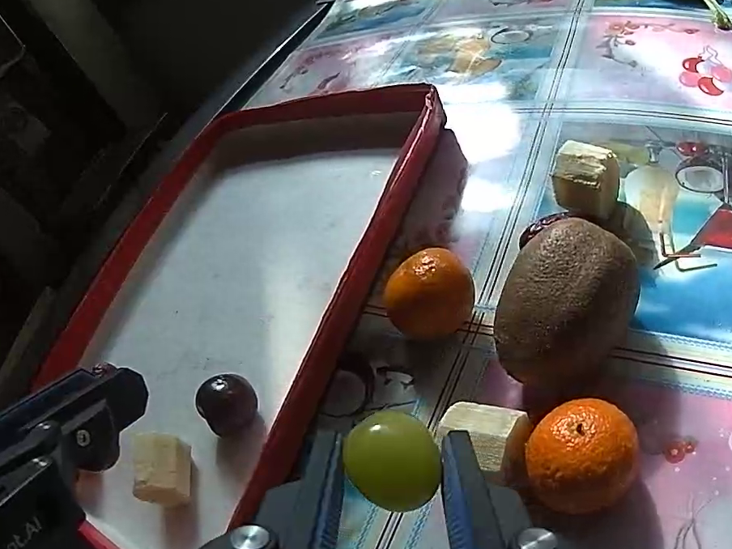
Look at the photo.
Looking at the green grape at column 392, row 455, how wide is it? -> The green grape at column 392, row 455: about 0.025 m.
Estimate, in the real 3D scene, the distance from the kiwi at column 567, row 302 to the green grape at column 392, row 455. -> Around 0.076 m, point to point.
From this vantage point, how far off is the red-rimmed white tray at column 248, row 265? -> Somewhere near 0.274 m.
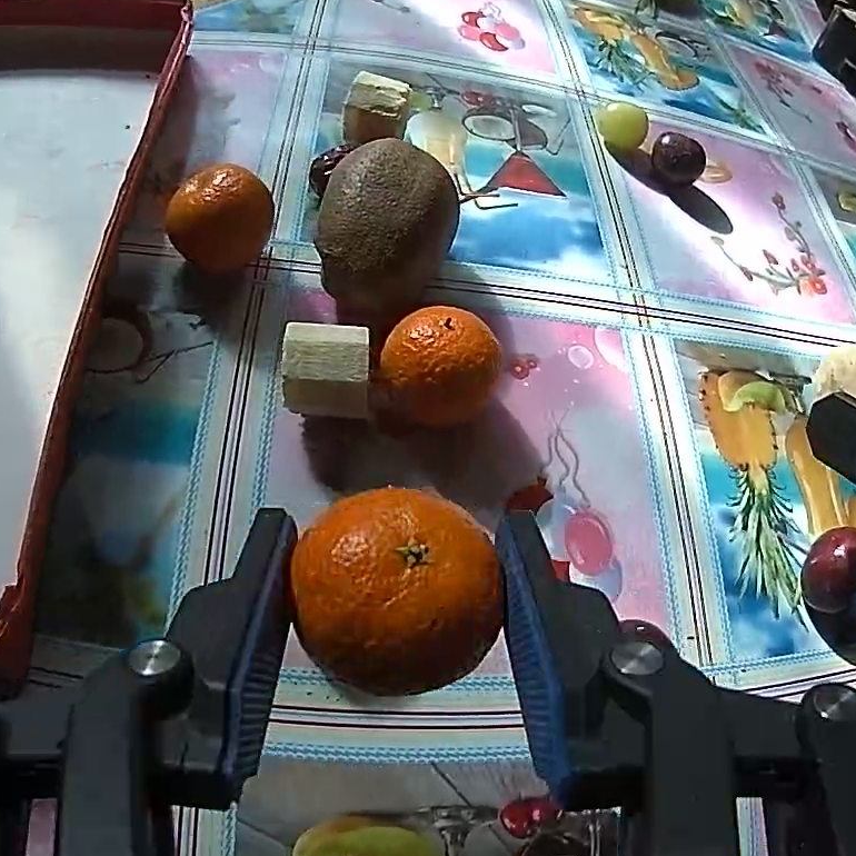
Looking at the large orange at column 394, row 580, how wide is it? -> The large orange at column 394, row 580: about 0.035 m.
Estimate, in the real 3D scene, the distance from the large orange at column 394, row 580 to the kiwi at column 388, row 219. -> Around 0.129 m, point to point.
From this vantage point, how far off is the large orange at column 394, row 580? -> Somewhere near 0.102 m.
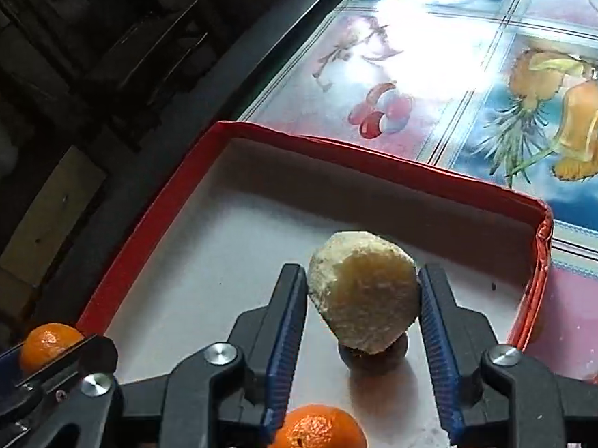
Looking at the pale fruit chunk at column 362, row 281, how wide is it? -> The pale fruit chunk at column 362, row 281: about 0.033 m.
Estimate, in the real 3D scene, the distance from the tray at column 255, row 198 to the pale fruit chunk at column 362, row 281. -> Around 0.140 m, point to point.
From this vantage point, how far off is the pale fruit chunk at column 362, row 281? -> Somewhere near 0.105 m.
